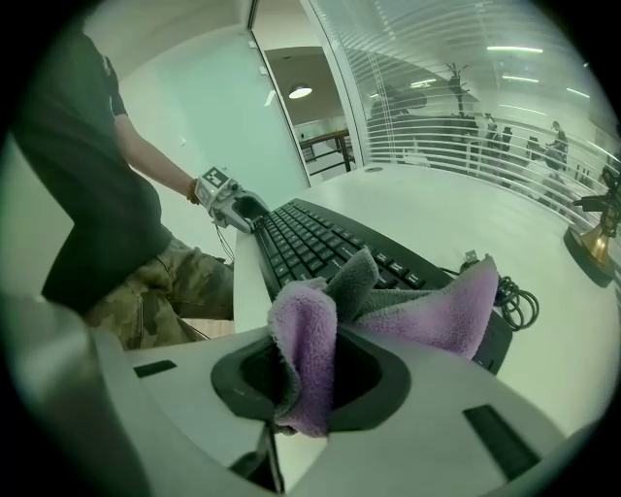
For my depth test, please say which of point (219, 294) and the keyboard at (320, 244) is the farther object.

point (219, 294)

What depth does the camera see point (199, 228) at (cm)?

137.5 centimetres

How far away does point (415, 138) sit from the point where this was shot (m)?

0.350 metres

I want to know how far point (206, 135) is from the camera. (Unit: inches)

35.7 inches

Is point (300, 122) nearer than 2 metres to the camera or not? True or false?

false

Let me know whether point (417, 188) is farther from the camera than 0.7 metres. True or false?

false

